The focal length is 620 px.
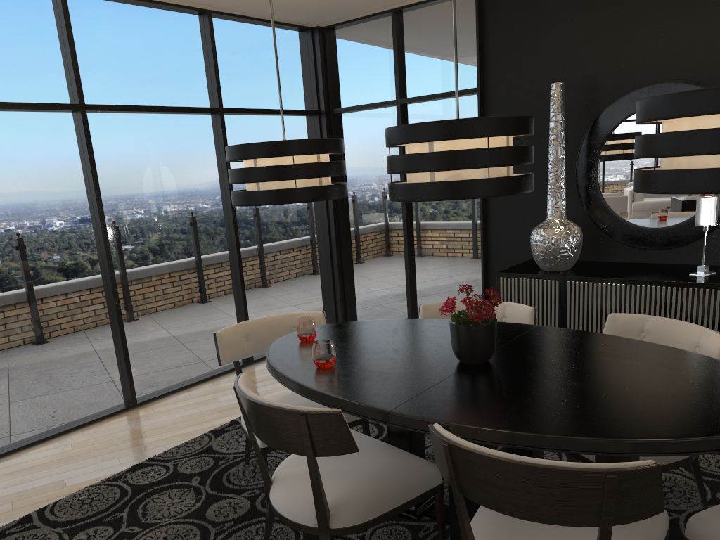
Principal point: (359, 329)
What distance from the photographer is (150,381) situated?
4.56 m

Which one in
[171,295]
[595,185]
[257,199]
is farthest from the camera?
[171,295]

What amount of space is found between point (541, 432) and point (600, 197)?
9.95ft

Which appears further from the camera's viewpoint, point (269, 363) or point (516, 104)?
point (516, 104)

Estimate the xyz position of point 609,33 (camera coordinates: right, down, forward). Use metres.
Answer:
(1.63, -1.94, 4.06)

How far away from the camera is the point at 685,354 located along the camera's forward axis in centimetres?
237

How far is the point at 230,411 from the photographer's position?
4.23 metres

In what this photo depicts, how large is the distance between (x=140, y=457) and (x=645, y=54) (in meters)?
4.00

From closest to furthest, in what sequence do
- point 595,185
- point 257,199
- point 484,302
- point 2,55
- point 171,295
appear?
point 484,302 < point 257,199 < point 2,55 < point 595,185 < point 171,295

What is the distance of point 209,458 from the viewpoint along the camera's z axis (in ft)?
11.5

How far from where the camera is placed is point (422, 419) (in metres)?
1.96

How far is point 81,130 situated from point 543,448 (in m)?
3.54

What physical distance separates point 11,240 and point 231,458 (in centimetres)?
187

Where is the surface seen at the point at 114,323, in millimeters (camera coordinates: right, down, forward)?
(-1697, -39, 4285)

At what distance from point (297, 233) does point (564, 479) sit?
4334mm

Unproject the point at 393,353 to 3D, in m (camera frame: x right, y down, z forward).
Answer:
(0.14, 0.10, 2.65)

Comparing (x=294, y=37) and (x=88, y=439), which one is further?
(x=294, y=37)

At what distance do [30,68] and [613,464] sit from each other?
12.7 feet

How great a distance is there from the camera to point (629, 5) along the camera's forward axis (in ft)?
13.0

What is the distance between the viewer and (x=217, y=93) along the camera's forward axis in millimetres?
4676

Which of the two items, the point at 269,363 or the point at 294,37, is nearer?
the point at 269,363

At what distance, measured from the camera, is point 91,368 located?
4190mm

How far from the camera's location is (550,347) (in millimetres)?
2569
